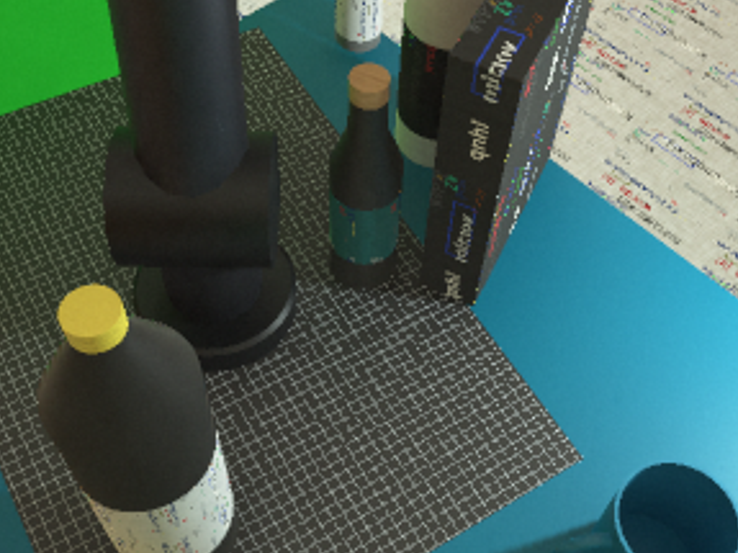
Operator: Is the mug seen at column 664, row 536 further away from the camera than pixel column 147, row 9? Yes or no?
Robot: Yes.
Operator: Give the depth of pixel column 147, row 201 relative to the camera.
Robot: About 66.4 cm.
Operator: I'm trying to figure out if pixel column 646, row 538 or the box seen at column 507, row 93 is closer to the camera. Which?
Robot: The box seen at column 507, row 93.
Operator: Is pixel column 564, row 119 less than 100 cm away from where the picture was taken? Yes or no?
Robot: No.
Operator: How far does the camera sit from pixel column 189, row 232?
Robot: About 67.1 cm.
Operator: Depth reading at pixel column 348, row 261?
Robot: About 81.9 cm.
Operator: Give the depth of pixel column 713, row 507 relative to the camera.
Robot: About 66.1 cm.
